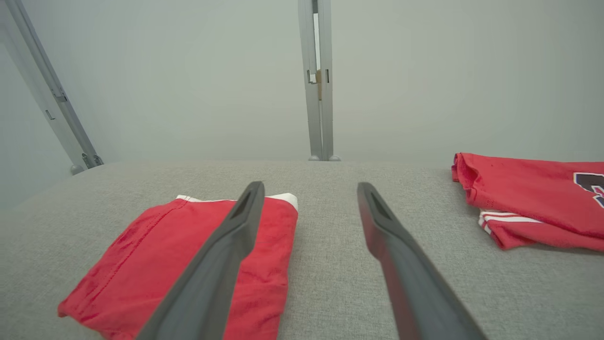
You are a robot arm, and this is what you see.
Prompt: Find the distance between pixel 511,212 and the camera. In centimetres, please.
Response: about 25.0 cm

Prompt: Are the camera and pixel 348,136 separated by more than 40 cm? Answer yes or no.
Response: yes

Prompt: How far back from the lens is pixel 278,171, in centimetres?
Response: about 42.1 cm

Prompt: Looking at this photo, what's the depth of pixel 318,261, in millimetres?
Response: about 238 mm

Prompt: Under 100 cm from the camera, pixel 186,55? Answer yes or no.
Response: yes

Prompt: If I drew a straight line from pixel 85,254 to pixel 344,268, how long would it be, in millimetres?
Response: about 315 mm

